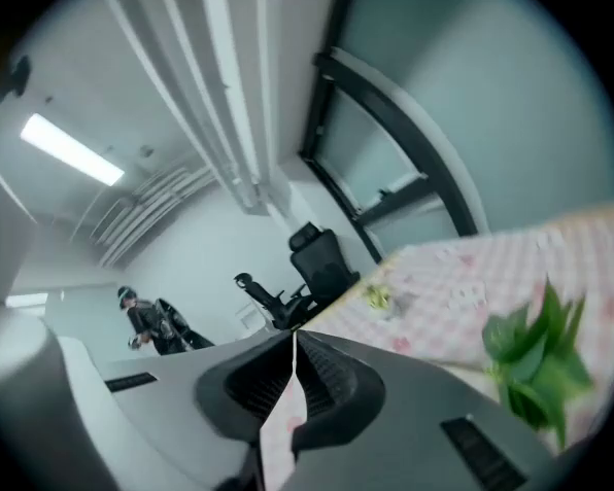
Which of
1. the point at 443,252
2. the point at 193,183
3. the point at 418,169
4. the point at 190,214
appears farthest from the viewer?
the point at 190,214

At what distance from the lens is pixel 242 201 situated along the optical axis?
199.9 centimetres

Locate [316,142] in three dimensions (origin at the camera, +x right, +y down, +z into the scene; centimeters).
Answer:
(9.0, -88.0, 119.8)

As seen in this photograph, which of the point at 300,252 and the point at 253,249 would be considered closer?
the point at 300,252

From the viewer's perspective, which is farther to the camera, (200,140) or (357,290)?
(200,140)

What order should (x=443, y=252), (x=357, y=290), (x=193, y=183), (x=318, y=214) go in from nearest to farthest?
(x=443, y=252) < (x=357, y=290) < (x=318, y=214) < (x=193, y=183)

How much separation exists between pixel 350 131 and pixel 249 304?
7.954 ft

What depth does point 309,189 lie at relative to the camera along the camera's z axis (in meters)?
1.451

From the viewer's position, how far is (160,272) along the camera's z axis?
195.7 cm

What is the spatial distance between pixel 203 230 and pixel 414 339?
9.009 feet

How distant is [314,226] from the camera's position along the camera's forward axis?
1.350 m

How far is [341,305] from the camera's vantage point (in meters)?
0.518

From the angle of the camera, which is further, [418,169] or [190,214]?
[190,214]

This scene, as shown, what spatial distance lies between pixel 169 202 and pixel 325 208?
2.274m

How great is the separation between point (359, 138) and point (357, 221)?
723 mm

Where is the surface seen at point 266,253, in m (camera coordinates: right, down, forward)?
(-0.630, 0.126, 2.348)

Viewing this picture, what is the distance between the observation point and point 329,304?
4.389ft

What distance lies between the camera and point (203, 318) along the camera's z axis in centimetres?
202.5

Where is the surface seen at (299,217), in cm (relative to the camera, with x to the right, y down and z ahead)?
(-9.7, -35.2, 194.6)

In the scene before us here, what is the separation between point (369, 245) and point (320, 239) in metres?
0.498

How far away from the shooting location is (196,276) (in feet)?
6.853

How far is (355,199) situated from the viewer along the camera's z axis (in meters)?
1.387

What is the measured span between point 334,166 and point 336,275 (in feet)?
3.226
